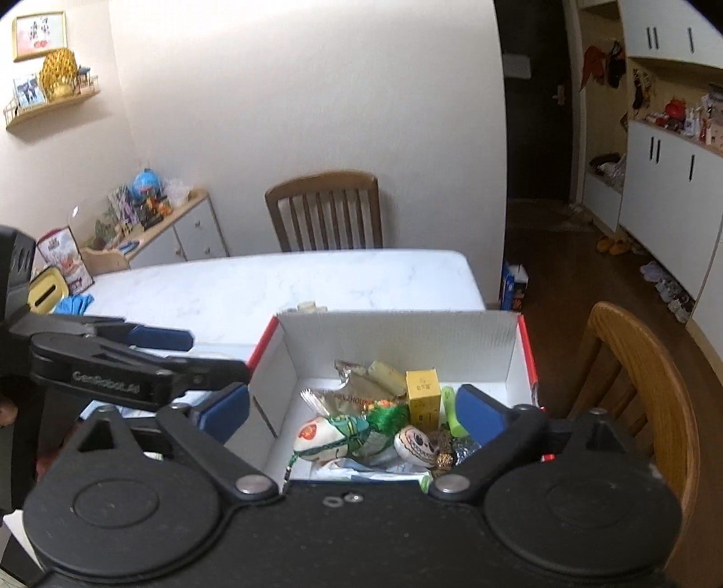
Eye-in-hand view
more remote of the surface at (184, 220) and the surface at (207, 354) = surface at (184, 220)
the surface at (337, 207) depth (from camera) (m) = 1.33
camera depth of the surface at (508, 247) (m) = 2.13
